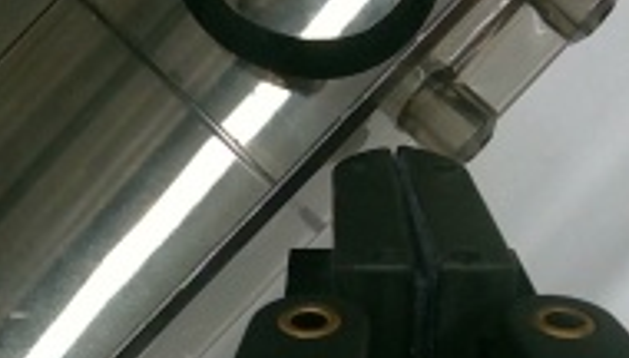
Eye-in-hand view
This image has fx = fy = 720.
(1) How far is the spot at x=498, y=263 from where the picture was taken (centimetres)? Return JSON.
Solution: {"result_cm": 8.3}
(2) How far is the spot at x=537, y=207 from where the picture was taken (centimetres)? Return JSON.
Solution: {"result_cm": 18.2}
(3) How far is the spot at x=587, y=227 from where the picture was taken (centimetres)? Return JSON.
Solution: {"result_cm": 17.8}
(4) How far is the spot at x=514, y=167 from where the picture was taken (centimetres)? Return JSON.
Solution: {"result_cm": 18.5}
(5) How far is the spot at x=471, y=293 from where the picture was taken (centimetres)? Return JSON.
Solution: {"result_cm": 8.2}
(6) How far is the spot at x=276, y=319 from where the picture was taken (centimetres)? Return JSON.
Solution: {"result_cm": 7.8}
